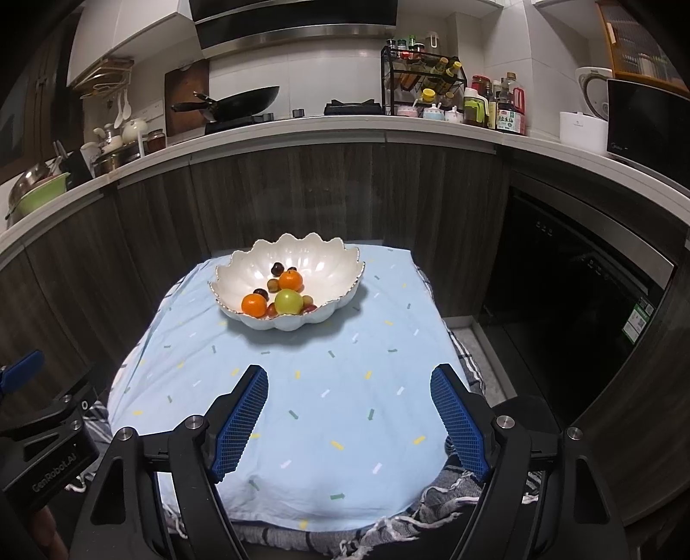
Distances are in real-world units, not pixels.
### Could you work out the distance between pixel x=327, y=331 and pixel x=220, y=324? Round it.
0.20 meters

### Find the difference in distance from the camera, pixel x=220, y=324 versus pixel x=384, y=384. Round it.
0.10 meters

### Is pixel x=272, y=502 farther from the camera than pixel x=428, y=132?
no

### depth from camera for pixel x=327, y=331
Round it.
0.43 meters

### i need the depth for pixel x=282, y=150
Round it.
0.65 meters

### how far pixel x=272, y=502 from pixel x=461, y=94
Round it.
1.38 meters

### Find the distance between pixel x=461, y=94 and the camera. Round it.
0.83 meters

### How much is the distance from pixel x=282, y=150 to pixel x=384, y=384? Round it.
0.66 meters

